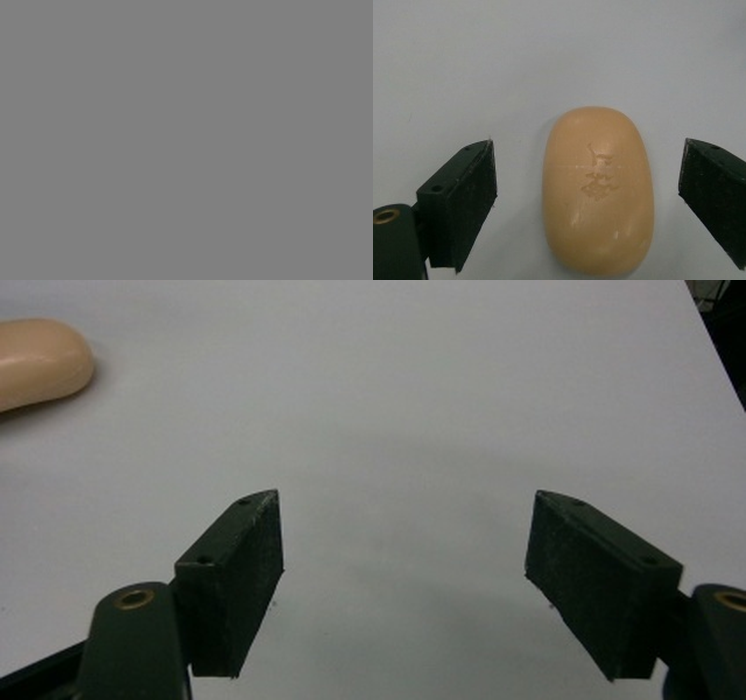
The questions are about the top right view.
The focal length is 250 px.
Prompt: the depth at point [681, 69]?
Response: 19cm

Prompt: Check which of point [378, 183] and the peach oval soap bar located at [597, 188] is farther from the camera.
Response: Point [378, 183]

Prompt: Give the depth of point [648, 76] relative to the camera.
Response: 19cm

Prompt: What's the camera depth reading for point [601, 86]?
Response: 19cm

Prompt: Point [479, 125] vs point [610, 48]: is the first one nearer the camera? Yes or no?
Response: Yes

